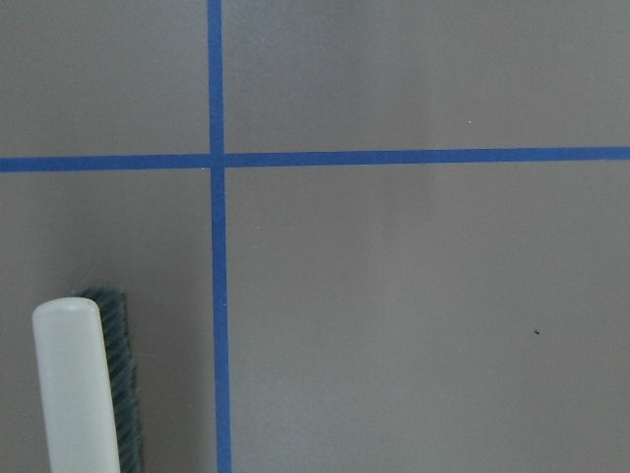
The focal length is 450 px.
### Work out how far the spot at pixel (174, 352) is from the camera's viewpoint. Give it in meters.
About 0.318 meters.

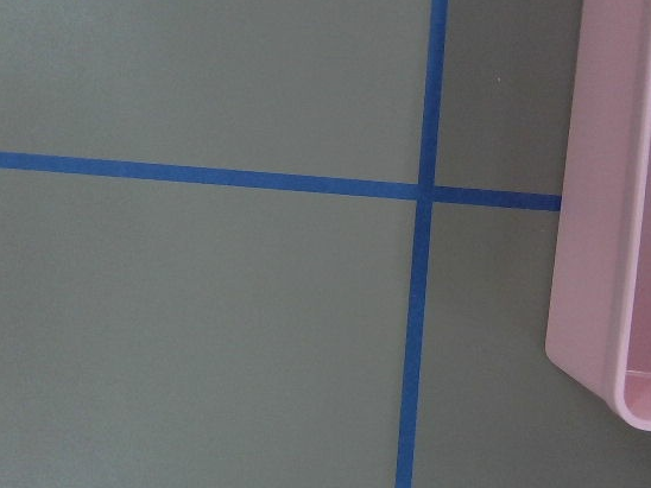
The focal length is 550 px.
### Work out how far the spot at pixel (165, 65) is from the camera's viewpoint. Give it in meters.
About 0.339 meters.

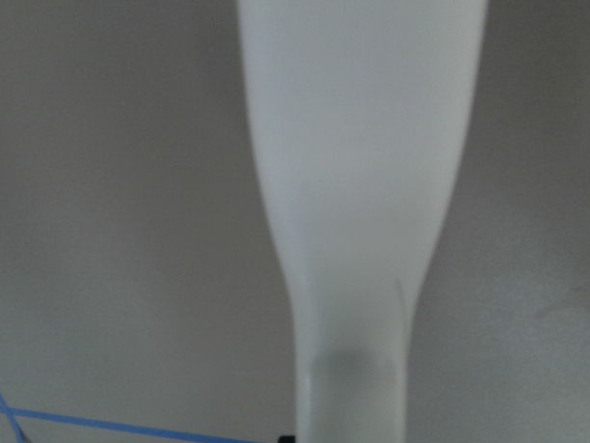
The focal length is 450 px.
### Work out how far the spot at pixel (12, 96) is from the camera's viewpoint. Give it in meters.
About 0.291 meters.

